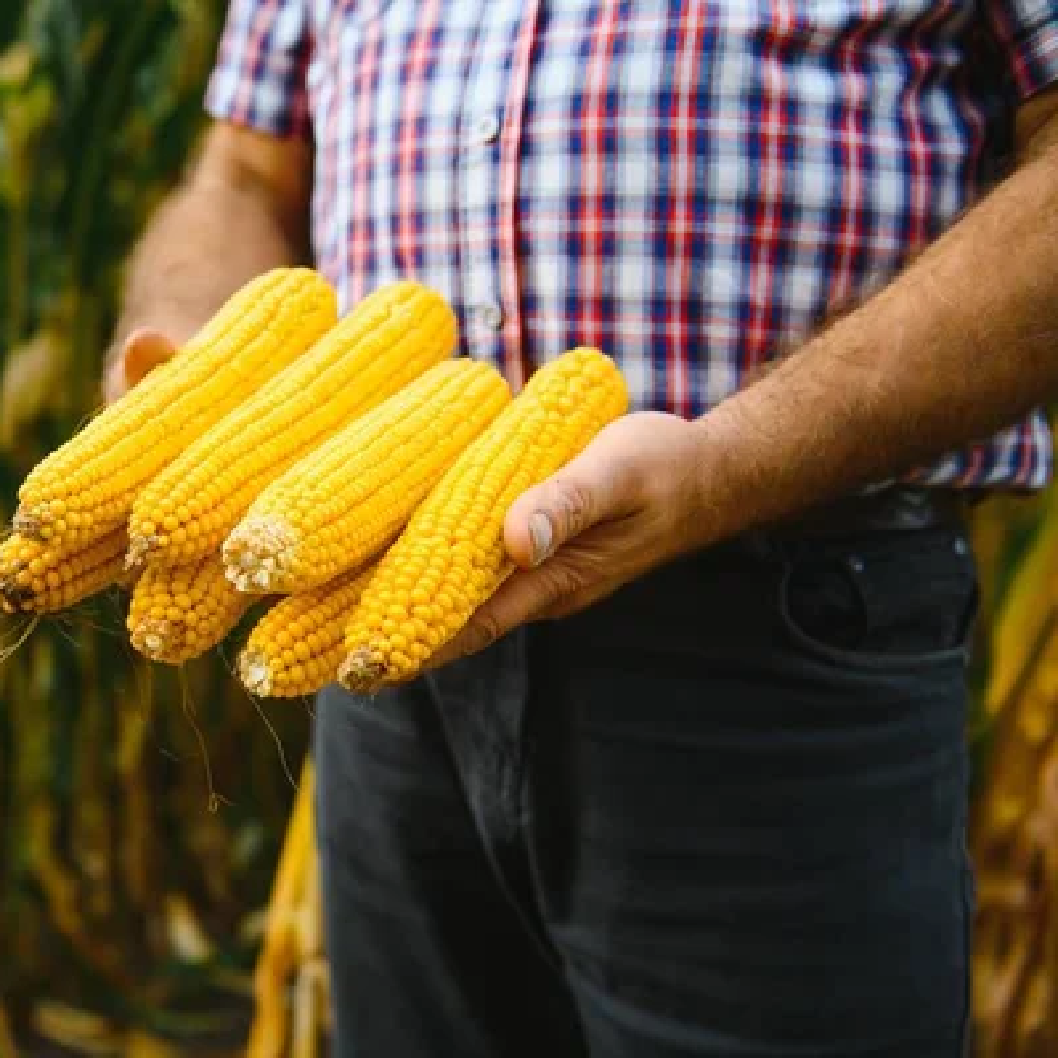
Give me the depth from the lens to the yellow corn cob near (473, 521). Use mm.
That's 991 mm.

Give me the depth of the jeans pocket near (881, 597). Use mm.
That's 1131 mm.

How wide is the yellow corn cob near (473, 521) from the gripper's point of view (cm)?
About 4.7 cm, judging by the image.

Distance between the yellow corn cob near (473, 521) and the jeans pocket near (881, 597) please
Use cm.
roughly 26.7 cm

